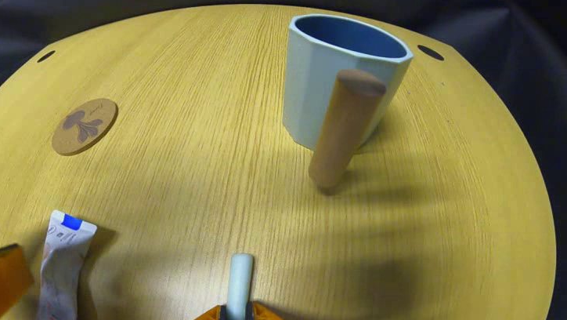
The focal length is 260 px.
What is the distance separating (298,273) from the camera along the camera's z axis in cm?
14.3

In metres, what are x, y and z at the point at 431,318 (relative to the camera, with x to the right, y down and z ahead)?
(0.120, 0.120, 0.127)

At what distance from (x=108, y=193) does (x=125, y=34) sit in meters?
0.402

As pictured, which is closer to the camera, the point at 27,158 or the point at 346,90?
the point at 346,90

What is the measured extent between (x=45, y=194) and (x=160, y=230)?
0.460ft

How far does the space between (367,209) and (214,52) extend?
273 mm

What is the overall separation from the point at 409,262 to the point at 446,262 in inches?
1.58

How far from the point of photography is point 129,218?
0.502ft

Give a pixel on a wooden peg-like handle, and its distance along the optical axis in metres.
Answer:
(342,129), 0.117 metres

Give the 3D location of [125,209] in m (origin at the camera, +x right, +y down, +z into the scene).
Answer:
(-0.117, 0.038, 0.157)

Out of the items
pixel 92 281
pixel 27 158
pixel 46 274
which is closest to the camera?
pixel 46 274

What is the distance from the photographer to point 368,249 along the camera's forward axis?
0.156 m

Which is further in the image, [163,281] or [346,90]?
[163,281]

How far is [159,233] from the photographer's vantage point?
5.87 inches

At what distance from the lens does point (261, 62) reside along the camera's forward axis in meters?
0.278

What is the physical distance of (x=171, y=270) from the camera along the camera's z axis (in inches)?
5.31

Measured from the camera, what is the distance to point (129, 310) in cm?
11.3

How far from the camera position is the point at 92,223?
0.480 feet
